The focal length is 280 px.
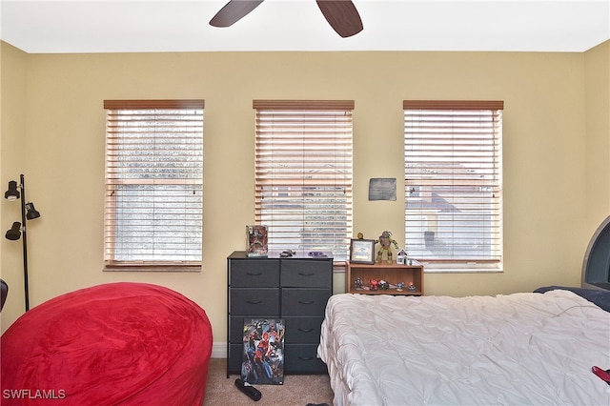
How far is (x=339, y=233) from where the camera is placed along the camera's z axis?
8.71 ft

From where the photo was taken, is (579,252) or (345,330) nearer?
(345,330)

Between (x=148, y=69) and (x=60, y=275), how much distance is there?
2.12 metres

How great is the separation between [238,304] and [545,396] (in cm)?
190

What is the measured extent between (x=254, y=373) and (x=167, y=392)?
0.89 metres

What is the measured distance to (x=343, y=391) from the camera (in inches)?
49.4

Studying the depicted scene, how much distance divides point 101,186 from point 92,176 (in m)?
0.12

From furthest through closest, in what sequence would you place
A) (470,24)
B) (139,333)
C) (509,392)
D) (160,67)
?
(160,67) → (470,24) → (139,333) → (509,392)

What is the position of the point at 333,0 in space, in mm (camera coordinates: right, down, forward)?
(145, -1043, 1442)

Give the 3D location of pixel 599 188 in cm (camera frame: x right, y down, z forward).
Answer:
(264, -13, 250)

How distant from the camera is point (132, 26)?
2268 mm

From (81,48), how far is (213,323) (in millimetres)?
2821

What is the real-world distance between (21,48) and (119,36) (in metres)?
1.02

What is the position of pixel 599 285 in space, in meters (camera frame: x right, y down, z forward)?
(2.44, 0.68, 2.32)

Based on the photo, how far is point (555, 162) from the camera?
2.62 meters

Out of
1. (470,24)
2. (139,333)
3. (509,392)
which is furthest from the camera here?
(470,24)

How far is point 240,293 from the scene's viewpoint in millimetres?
2285

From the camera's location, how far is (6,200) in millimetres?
2498

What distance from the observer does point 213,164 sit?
2.65m

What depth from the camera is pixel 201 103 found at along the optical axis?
2.61 meters

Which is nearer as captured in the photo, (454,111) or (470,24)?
(470,24)

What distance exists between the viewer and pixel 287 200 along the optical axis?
2.67 meters

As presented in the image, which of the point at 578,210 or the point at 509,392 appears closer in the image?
the point at 509,392
